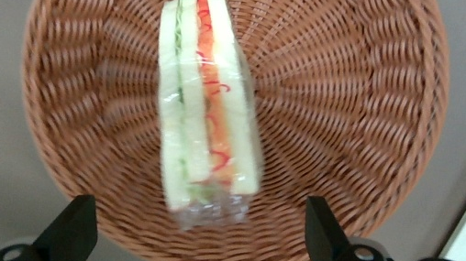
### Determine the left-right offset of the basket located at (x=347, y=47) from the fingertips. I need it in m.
Roughly 0.103 m right for the basket located at (x=347, y=47).

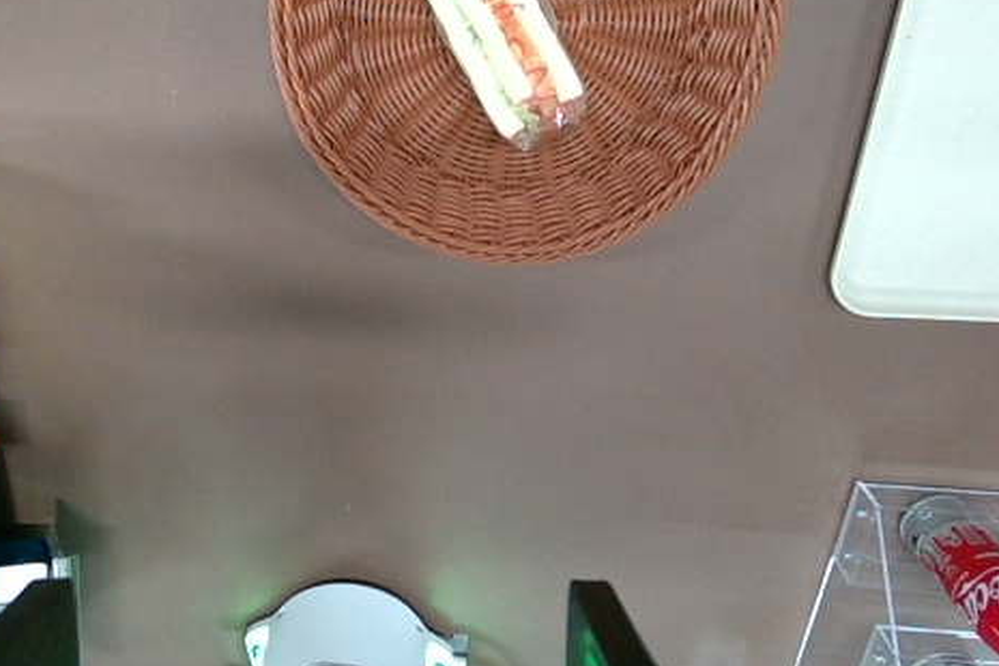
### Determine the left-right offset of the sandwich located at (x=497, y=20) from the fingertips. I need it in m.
Roughly 0.071 m right for the sandwich located at (x=497, y=20).

